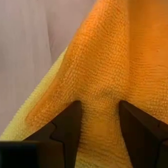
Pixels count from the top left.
The gripper is lined up with the orange towel near (99, 100) once it moves 0.1 inches to the left and 0.2 inches up.
